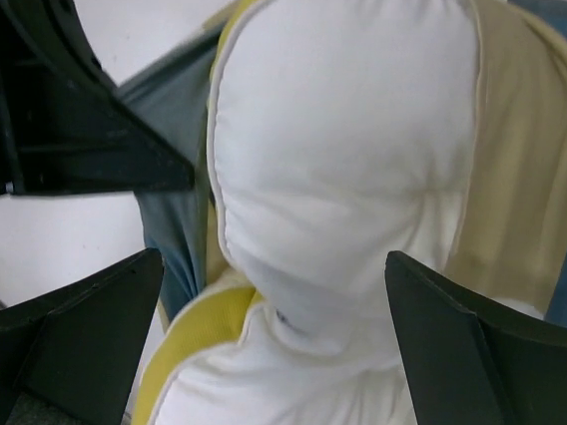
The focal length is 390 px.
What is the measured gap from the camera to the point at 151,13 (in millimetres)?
489

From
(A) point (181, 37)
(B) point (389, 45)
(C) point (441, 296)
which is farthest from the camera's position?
(A) point (181, 37)

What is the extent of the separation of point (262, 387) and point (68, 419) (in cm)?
11.6

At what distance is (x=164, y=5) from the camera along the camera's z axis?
0.480 metres

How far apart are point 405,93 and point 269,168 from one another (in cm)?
6.6

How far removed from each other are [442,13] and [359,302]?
13.1 centimetres

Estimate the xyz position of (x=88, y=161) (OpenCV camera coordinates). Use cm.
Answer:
(-9.5, -2.5, 18.9)

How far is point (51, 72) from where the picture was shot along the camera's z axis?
176 millimetres

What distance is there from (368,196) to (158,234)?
11.3cm

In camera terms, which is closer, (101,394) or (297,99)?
(101,394)

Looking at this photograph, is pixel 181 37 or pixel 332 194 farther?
pixel 181 37

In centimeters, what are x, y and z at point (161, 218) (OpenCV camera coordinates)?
(-6.4, 0.3, 20.7)

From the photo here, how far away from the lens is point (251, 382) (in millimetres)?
191

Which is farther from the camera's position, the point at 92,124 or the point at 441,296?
the point at 92,124

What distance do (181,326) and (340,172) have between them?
0.394ft

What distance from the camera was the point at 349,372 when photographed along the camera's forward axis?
0.635 ft

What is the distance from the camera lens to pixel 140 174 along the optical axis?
0.190m

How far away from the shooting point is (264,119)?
16.7 cm

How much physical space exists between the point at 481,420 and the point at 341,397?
0.433ft

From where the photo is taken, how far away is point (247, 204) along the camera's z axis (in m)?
0.179

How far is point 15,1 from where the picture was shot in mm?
165

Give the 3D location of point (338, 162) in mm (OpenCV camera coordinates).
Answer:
(24, -22, 168)

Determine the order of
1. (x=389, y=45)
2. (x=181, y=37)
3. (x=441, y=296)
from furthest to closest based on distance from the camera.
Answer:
1. (x=181, y=37)
2. (x=389, y=45)
3. (x=441, y=296)
